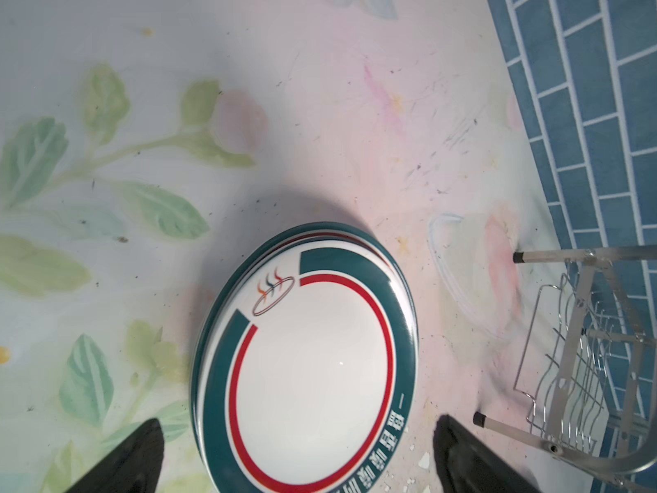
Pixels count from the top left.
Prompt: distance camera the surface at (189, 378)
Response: About 168 mm

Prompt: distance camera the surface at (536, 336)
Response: About 494 mm

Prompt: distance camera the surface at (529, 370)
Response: About 476 mm

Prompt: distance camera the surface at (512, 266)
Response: About 447 mm

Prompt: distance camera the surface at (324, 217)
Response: About 238 mm

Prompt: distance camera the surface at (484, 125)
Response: About 404 mm

